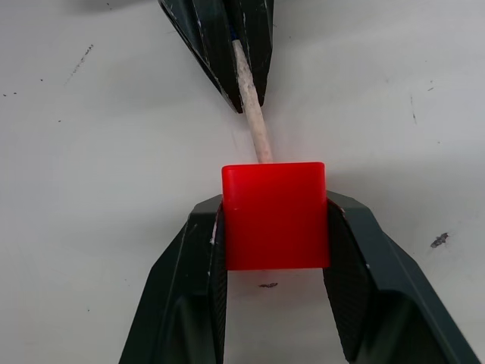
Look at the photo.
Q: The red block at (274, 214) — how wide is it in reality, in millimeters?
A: Somewhere near 27 millimeters.
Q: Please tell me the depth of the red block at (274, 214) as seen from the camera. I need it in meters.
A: 0.080 meters, roughly.
